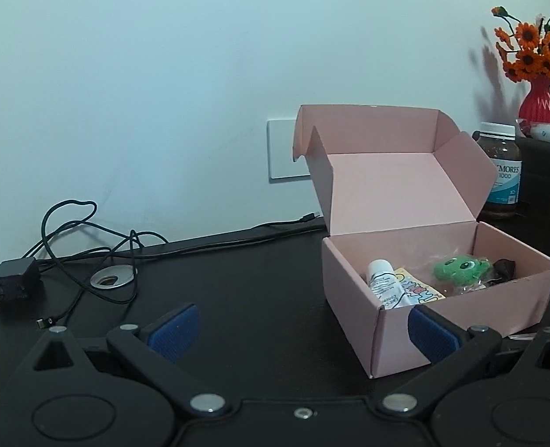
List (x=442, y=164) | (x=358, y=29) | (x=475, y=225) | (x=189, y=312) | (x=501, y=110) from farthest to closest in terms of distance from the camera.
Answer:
(x=501, y=110)
(x=358, y=29)
(x=442, y=164)
(x=475, y=225)
(x=189, y=312)

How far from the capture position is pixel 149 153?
17.03 inches

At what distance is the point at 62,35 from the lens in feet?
1.10

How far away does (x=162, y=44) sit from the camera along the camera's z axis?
1.303 feet

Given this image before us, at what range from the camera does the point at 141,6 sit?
36.8 centimetres

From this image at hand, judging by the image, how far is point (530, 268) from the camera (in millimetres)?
221

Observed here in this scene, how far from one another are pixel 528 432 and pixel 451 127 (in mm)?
368

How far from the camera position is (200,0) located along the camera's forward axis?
15.59 inches

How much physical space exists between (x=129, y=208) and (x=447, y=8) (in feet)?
2.49

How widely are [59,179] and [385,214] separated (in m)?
0.43

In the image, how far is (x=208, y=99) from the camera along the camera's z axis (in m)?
0.44

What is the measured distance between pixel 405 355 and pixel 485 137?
460 millimetres

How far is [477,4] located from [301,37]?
538mm

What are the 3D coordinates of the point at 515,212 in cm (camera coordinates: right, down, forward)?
(42.6, -2.2, 47.0)

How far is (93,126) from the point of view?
1.288 feet

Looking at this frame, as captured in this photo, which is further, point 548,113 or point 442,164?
point 548,113

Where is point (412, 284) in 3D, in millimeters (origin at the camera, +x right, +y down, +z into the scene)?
(117, 52, 259)

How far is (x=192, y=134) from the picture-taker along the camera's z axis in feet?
1.47

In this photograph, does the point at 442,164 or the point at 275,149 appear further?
the point at 275,149

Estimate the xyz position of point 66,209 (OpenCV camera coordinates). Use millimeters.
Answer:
(-302, -21, 404)

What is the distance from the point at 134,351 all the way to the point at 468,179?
35.0 centimetres

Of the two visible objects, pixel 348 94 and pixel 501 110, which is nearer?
pixel 348 94

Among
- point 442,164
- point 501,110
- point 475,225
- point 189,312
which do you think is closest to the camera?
point 189,312
